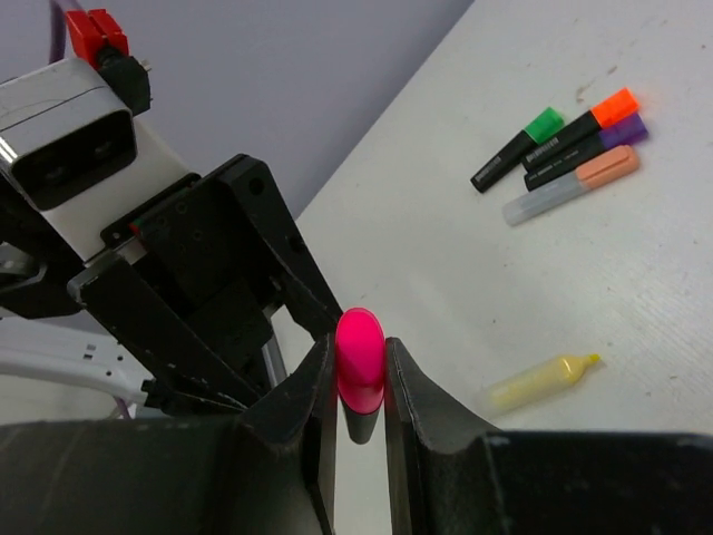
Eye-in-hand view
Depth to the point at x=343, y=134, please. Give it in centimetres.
around 73.4 centimetres

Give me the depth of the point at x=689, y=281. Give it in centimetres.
around 29.6 centimetres

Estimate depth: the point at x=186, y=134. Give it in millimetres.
around 649 millimetres

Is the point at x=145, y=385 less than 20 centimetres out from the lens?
no

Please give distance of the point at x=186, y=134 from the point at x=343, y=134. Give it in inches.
around 9.7 inches

